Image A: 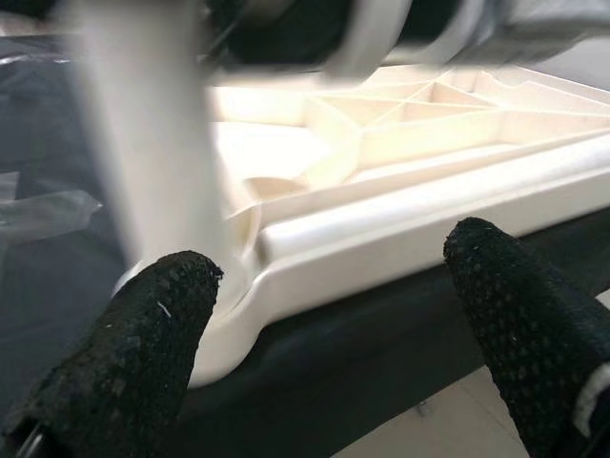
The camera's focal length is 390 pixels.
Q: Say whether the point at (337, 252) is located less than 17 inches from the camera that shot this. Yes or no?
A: Yes.
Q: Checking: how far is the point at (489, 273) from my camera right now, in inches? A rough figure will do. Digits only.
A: 3
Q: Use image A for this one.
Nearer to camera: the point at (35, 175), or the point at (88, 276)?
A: point at (88, 276)
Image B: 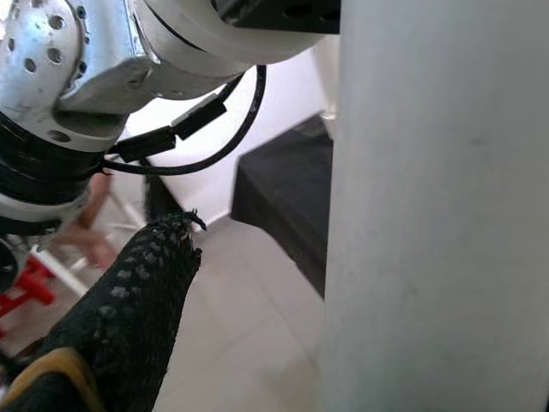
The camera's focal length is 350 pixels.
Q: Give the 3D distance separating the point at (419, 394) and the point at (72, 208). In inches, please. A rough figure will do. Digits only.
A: 8
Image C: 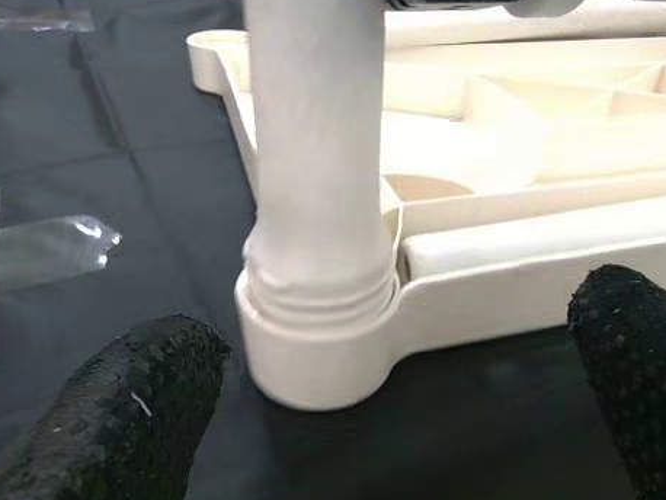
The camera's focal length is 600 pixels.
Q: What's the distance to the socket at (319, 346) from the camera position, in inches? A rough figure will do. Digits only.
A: 7
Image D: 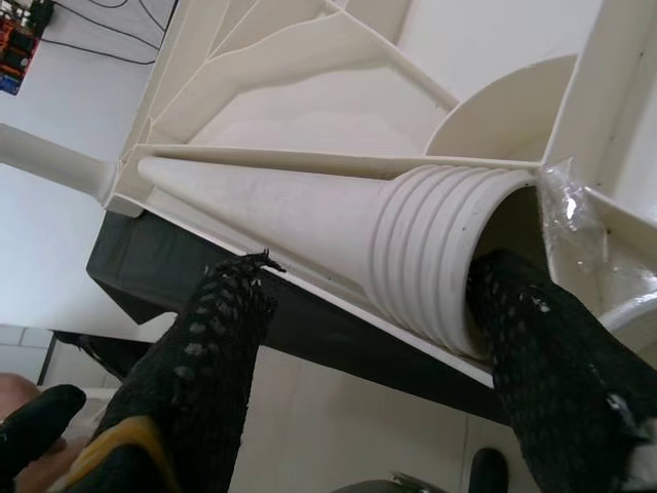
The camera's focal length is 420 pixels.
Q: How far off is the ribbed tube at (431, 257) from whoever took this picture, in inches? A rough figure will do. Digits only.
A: 3
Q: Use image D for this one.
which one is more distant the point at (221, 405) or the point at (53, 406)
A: point at (53, 406)
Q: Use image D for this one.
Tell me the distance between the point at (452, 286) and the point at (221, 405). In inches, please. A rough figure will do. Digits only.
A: 2
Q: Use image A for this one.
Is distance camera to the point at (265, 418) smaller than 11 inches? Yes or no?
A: Yes.
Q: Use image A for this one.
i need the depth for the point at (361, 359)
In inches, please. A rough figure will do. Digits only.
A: 8
